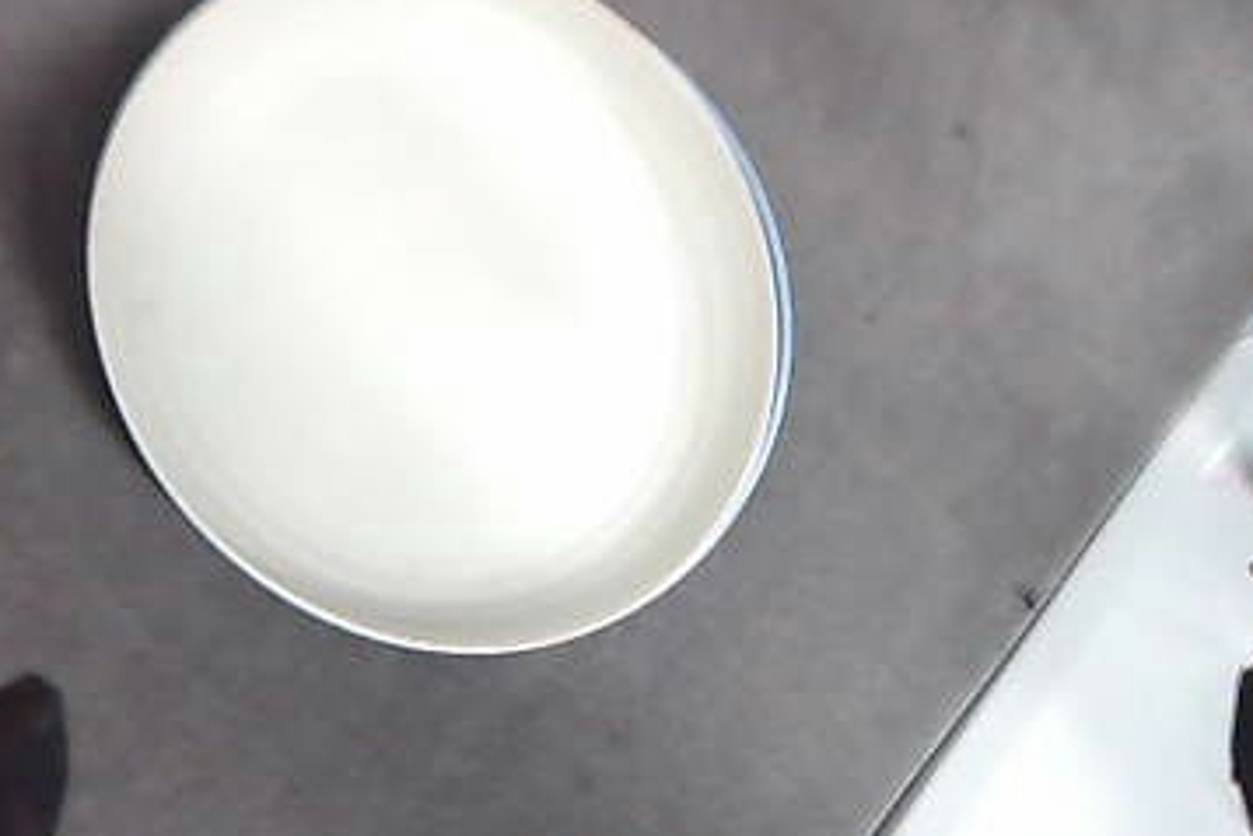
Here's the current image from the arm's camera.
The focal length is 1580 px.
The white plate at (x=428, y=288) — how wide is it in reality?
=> approximately 0.209 meters
